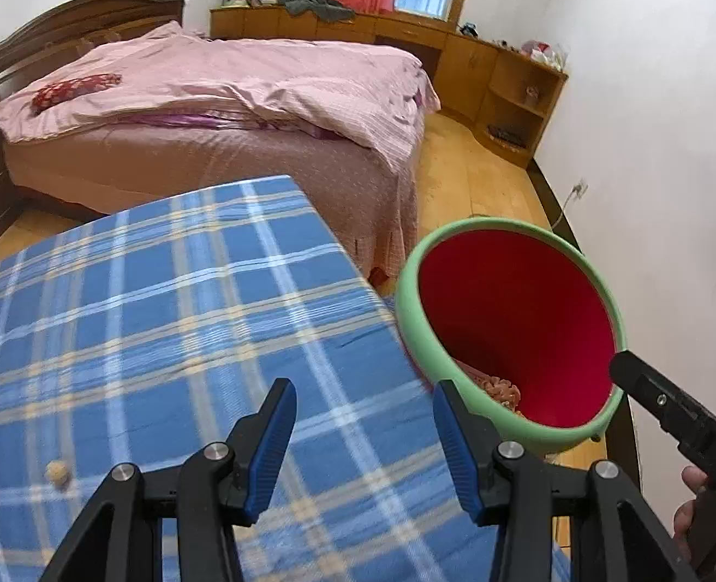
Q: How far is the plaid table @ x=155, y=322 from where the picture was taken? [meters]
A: Around 0.227 m.
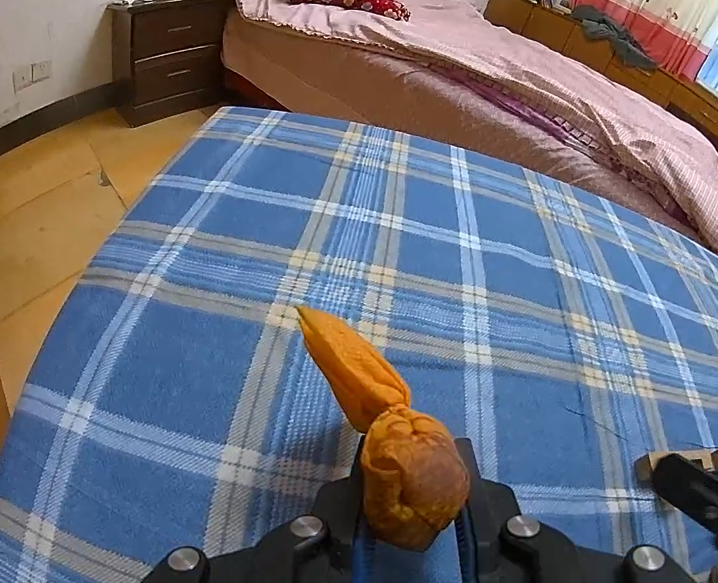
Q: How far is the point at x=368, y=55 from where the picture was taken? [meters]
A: Around 0.999 m.
